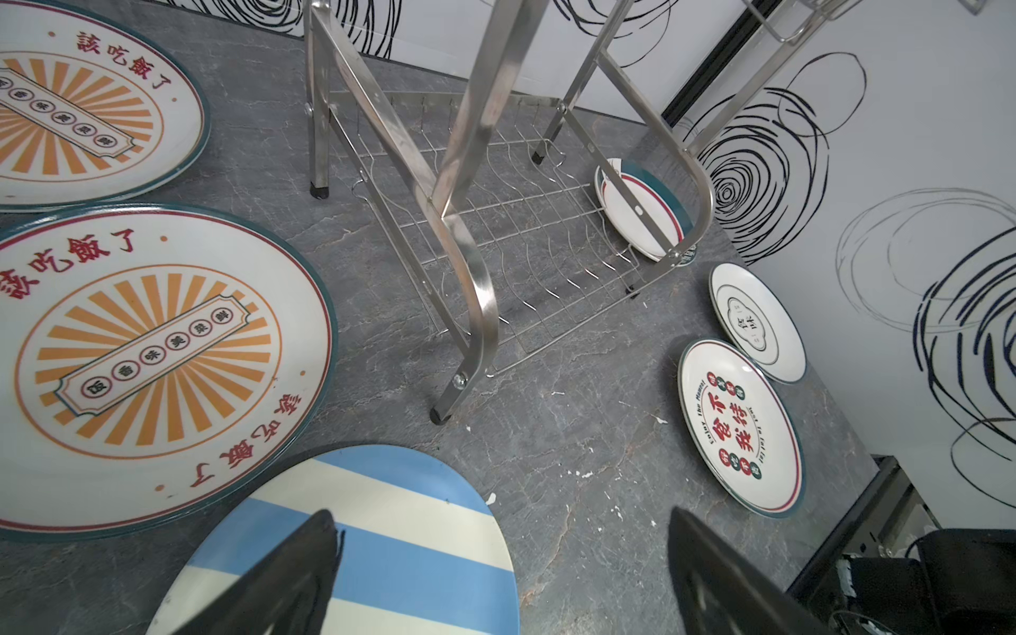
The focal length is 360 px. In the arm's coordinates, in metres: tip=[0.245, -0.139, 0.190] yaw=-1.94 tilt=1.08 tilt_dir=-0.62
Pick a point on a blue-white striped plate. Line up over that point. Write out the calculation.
Blue-white striped plate: pixel (425, 576)
Going straight down, the gripper lands at: (386, 548)
Offset right in the image ≈ 0.028 m
Offset up in the image ≈ -0.015 m
Image right, in the arm's axes = (cos(yaw), sin(yaw)) = (cos(-1.94), sin(-1.94)) = (-0.361, -0.933)
Image up, in the arm's axes = (-sin(yaw), cos(yaw)) = (0.933, -0.361)
Move = offset right * image right + offset up * image up = 0.028 * (-0.361, -0.933) + (-0.015) * (0.933, -0.361) = (-0.024, -0.021) m
Target = tip + move = (0.245, -0.139) + (-0.024, -0.021) = (0.221, -0.160) m
Distance to move = sqrt((-0.024)^2 + (-0.021)^2) = 0.032 m
Lined up before the move (within 0.02 m)? 0.032 >= 0.02, so no
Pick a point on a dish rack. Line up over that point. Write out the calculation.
Dish rack: pixel (513, 256)
Going straight down, the gripper lands at: (386, 548)
Offset right in the image ≈ 0.099 m
Offset up in the image ≈ 0.272 m
Image right, in the arm's axes = (cos(yaw), sin(yaw)) = (cos(-1.94), sin(-1.94)) = (-0.361, -0.933)
Image up, in the arm's axes = (-sin(yaw), cos(yaw)) = (0.933, -0.361)
Move = offset right * image right + offset up * image up = 0.099 * (-0.361, -0.933) + 0.272 * (0.933, -0.361) = (0.218, -0.191) m
Target = tip + move = (0.245, -0.139) + (0.218, -0.191) = (0.463, -0.330) m
Distance to move = sqrt(0.218^2 + (-0.191)^2) = 0.290 m
Lined up before the move (within 0.02 m)? 0.290 >= 0.02, so no
